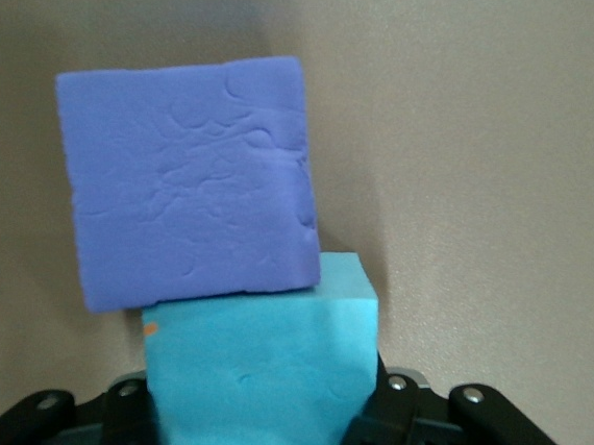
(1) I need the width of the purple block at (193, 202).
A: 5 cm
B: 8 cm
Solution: A
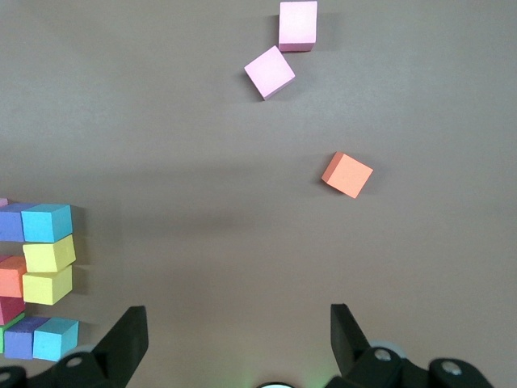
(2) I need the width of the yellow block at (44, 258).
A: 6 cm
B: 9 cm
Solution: A
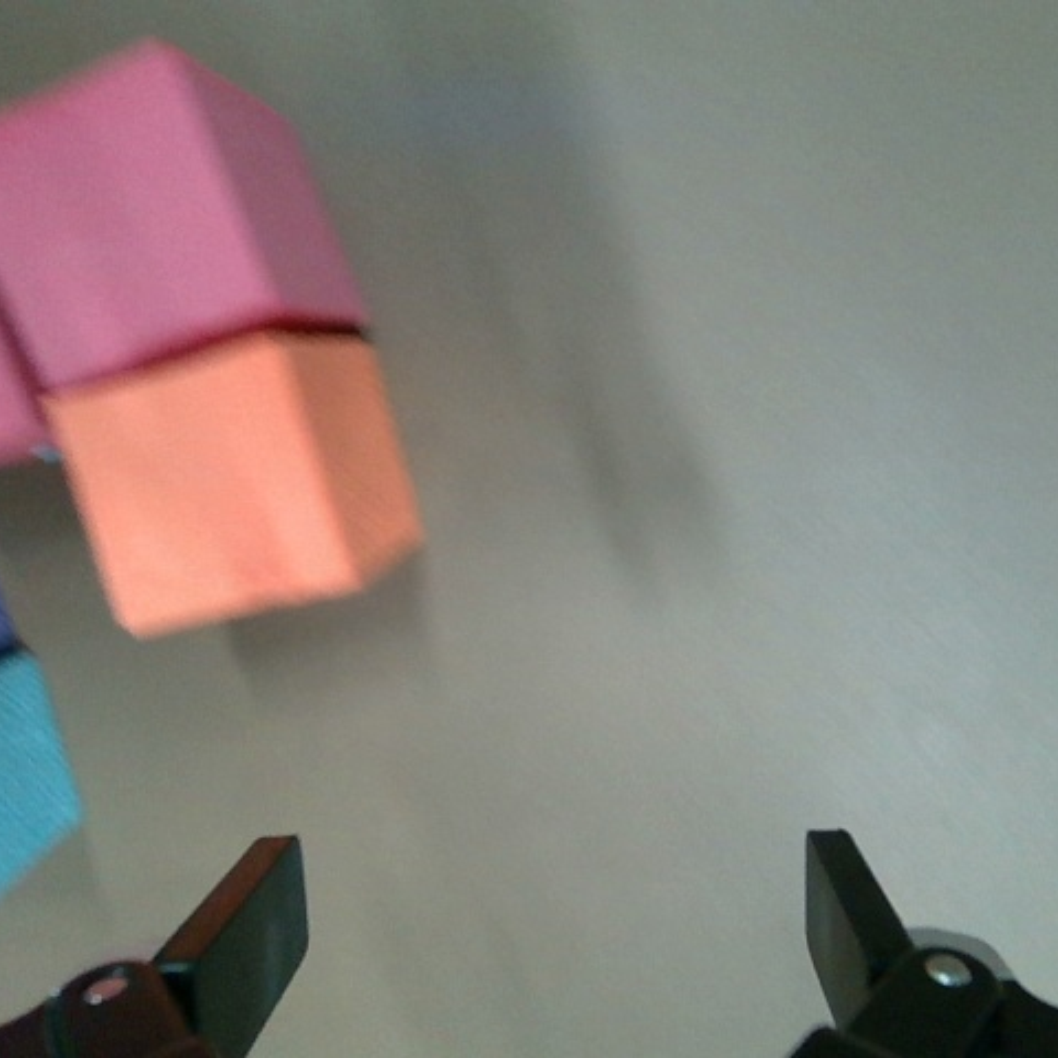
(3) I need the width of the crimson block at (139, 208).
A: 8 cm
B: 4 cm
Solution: A
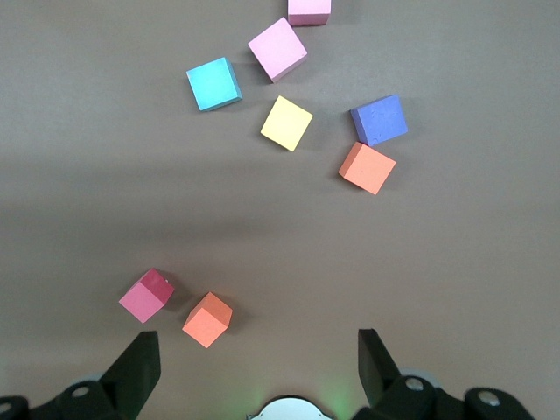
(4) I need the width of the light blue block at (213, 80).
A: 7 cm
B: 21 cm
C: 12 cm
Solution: A
